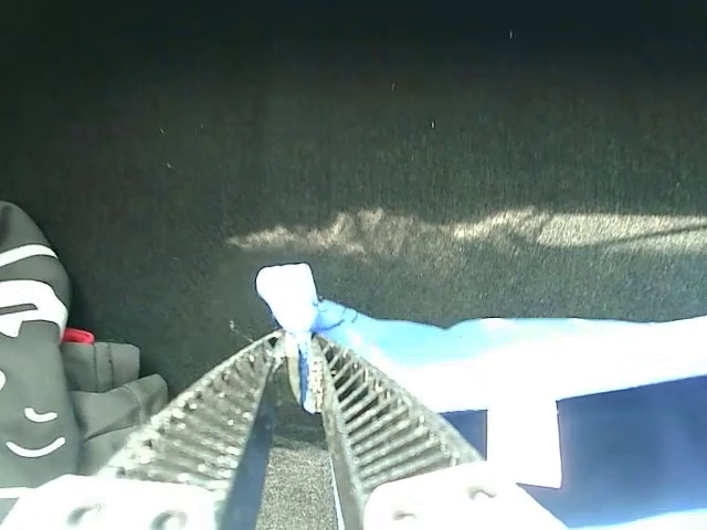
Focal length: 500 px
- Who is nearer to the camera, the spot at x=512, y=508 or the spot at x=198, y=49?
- the spot at x=512, y=508
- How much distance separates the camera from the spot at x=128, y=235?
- 25.4 cm
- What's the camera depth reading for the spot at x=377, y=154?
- 24.7 cm
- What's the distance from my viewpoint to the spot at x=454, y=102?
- 24.7 cm
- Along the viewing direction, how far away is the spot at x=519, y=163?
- 24.2 cm
